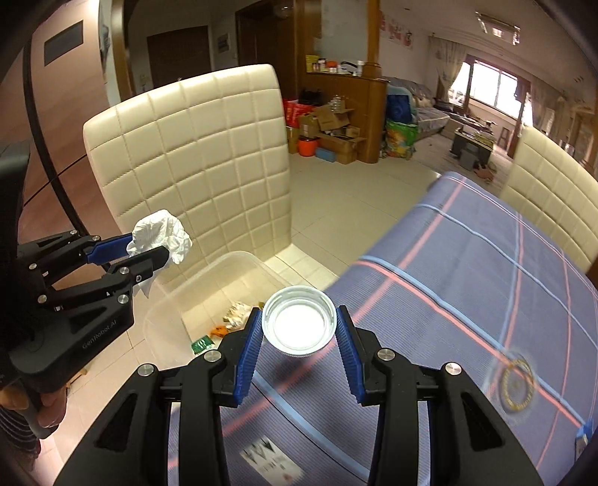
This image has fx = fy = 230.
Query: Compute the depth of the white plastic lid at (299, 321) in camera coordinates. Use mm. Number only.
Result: 122
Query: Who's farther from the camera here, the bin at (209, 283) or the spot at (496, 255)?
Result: bin at (209, 283)
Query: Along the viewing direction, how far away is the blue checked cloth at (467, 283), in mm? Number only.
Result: 214
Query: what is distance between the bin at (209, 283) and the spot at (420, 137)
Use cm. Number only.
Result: 345.4
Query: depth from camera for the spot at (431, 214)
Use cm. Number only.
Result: 30.0
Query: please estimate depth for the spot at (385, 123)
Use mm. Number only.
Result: 2059
